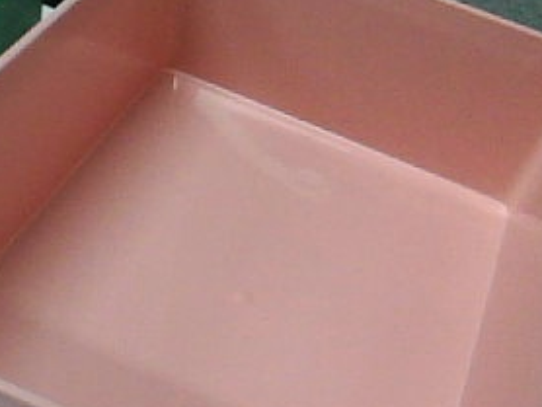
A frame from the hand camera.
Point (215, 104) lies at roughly 556mm from the camera.
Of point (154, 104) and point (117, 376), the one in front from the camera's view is point (117, 376).
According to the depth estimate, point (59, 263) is 437mm from the camera.
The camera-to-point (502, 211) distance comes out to 548mm.
